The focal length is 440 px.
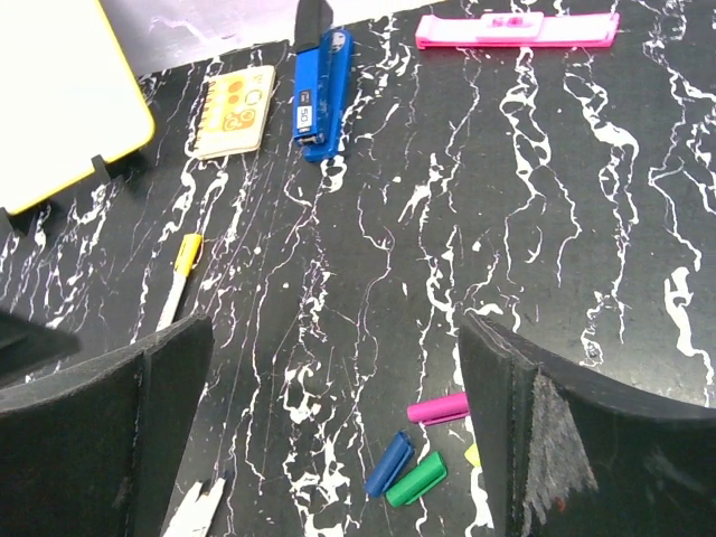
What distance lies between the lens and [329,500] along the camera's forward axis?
288mm

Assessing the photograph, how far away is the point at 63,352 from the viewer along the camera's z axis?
29.8 cm

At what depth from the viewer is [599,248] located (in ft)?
0.922

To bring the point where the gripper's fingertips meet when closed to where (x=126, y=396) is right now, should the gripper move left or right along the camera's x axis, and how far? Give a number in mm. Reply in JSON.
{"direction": "left", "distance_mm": 40}

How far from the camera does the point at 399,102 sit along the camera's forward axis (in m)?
0.388

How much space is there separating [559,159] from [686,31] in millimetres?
127

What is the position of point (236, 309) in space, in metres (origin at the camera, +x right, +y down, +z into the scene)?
(-0.104, 0.031, 0.374)

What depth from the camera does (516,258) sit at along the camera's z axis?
299 mm

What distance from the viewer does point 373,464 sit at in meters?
0.286

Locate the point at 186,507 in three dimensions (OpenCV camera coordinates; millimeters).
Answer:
(-126, 171, 318)

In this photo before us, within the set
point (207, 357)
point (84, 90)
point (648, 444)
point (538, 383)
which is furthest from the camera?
point (84, 90)

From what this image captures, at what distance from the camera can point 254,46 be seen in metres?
0.504

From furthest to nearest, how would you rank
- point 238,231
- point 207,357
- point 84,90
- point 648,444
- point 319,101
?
1. point 84,90
2. point 238,231
3. point 319,101
4. point 207,357
5. point 648,444

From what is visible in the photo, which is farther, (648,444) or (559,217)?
(559,217)

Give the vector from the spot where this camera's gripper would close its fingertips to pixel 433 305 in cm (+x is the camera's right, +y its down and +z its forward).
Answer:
(6.0, 0.7, 16.0)

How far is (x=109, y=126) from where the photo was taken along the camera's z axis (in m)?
0.472

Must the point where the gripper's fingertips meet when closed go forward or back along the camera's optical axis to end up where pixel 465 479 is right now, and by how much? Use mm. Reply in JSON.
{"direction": "forward", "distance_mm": 113}

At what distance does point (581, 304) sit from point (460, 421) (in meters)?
0.105

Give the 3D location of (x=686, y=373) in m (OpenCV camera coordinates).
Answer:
(0.181, 0.055, 0.240)

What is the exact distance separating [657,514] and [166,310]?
39.5 cm

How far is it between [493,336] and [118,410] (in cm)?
9.0

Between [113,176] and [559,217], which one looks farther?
[113,176]

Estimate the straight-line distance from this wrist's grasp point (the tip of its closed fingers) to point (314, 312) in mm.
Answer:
196

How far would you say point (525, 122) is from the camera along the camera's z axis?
1.094 feet

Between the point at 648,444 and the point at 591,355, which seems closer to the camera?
the point at 648,444

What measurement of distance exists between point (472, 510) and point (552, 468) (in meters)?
0.204

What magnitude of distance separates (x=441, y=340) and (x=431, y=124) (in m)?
0.182
